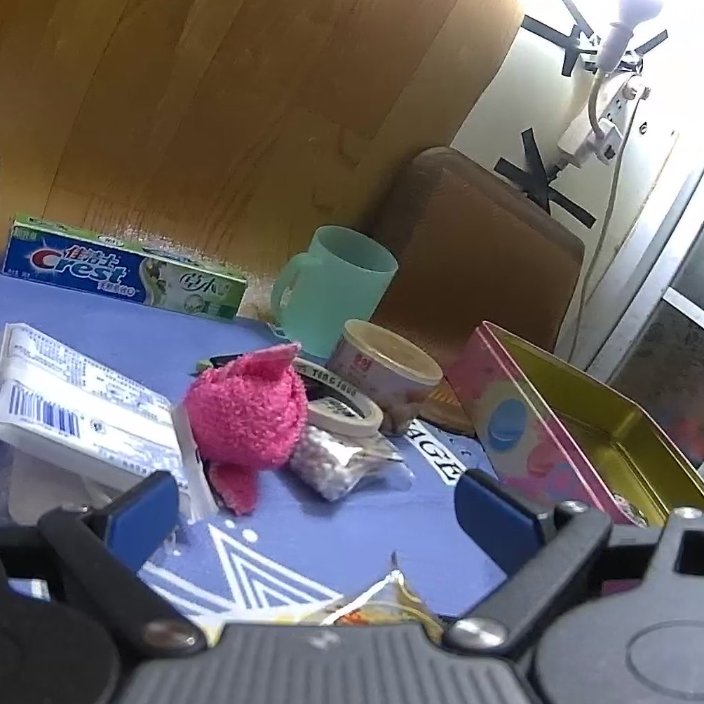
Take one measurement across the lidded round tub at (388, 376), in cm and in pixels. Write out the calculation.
Actual size ≈ 7.3 cm
Edge pixels: (337, 343), (421, 403)
Size in the image = √((421 - 337)² + (403 - 343)²) = 103 px
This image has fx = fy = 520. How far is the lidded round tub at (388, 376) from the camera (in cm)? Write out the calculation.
Distance = focal length × actual size / size in the image = 520 × 7.3 / 103 = 36.9 cm
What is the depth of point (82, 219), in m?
0.400
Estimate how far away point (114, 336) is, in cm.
31.7
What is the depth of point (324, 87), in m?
0.419
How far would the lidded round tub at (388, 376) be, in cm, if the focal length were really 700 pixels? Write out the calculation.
Distance = focal length × actual size / size in the image = 700 × 7.3 / 103 = 49.6 cm
